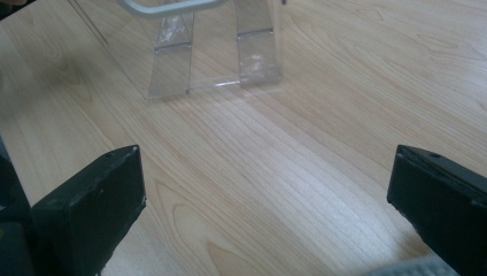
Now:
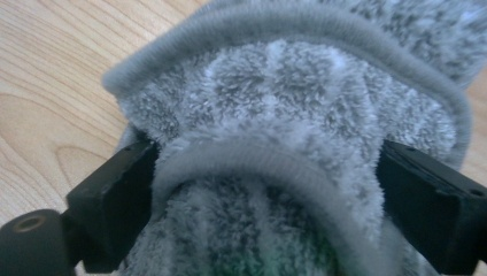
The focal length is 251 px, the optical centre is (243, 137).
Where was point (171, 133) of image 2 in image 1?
out of view
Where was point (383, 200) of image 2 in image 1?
out of view
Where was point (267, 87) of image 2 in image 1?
out of view
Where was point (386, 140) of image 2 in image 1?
out of view
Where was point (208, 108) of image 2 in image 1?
out of view
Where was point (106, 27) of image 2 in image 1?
[297, 211]
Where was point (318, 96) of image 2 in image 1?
out of view
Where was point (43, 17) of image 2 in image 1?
[252, 194]
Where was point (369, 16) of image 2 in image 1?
out of view
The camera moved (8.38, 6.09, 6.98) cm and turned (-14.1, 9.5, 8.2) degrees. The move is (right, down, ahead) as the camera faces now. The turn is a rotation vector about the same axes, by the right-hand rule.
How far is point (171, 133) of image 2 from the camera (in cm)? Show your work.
Same point in image 1: out of view, so can't triangulate
Estimated depth: about 8.3 cm
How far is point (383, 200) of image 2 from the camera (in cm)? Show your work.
Same point in image 1: out of view, so can't triangulate
Estimated depth: about 7.8 cm
